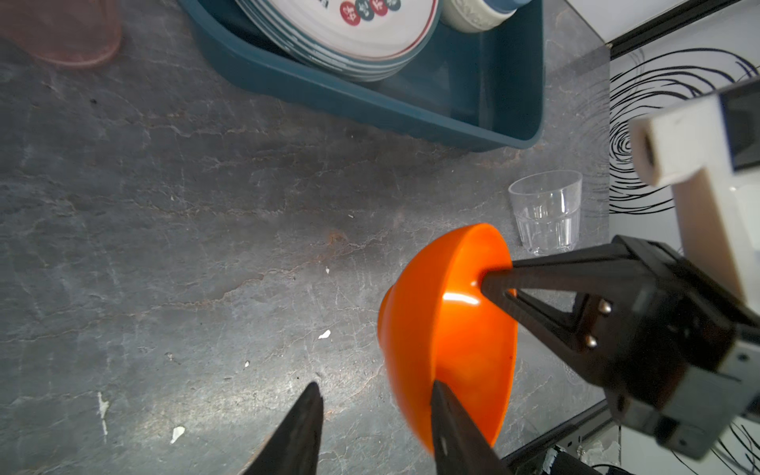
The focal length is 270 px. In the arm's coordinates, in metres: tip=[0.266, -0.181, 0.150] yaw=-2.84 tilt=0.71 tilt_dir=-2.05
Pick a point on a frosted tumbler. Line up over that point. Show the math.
Frosted tumbler: at (542, 238)
Spot straight below the gripper: (282, 310)
Offset right in the picture ≈ 0.331 m
Offset up in the picture ≈ 0.058 m
Picture right, in the arm's axes = (cos(yaw), sin(yaw)) = (cos(-2.84), sin(-2.84)) = (-0.955, -0.297)
Picture up, in the arm's axes = (-sin(yaw), cos(yaw)) = (0.297, -0.955)
Move = offset right × picture right + offset up × picture up = 0.331 × (-0.955, -0.297) + 0.058 × (0.297, -0.955) = (-0.299, -0.154) m
New position = tip + move = (0.266, -0.181) + (-0.299, -0.154) = (-0.033, -0.335) m
Distance to move = √((-0.299)² + (-0.154)²) = 0.336 m
Lined up to begin with (within 0.02 m)? 0.336 ≥ 0.02, so no
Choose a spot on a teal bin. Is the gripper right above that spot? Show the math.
Teal bin: at (463, 97)
Spot straight below the gripper: (282, 310)
Offset right in the picture ≈ 0.217 m
Offset up in the picture ≈ 0.223 m
Picture right, in the arm's axes = (cos(yaw), sin(yaw)) = (cos(-2.84), sin(-2.84)) = (-0.955, -0.297)
Picture up, in the arm's axes = (-sin(yaw), cos(yaw)) = (0.297, -0.955)
Move = offset right × picture right + offset up × picture up = 0.217 × (-0.955, -0.297) + 0.223 × (0.297, -0.955) = (-0.141, -0.277) m
New position = tip + move = (0.266, -0.181) + (-0.141, -0.277) = (0.125, -0.458) m
Distance to move = √((-0.141)² + (-0.277)²) = 0.311 m
Lined up (within 0.02 m)? 0.311 ≥ 0.02, so no
